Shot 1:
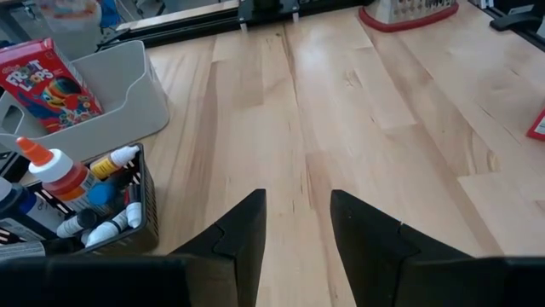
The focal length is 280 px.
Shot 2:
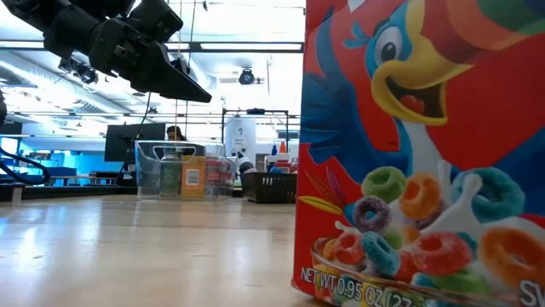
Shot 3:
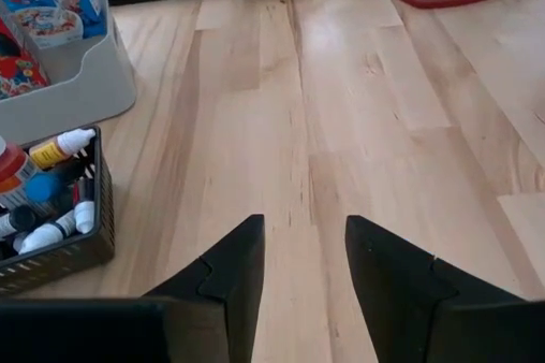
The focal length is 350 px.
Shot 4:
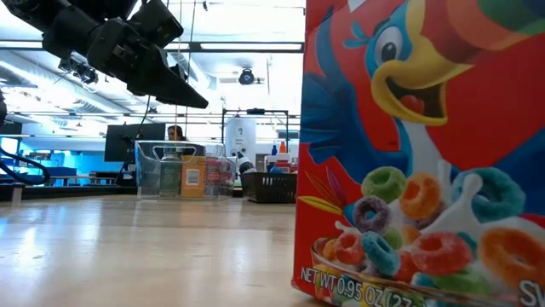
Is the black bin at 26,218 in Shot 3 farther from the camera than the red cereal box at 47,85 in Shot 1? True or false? False
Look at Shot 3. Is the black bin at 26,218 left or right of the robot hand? Left
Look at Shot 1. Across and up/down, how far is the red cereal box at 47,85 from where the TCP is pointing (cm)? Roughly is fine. Left: 31 cm and up: 2 cm
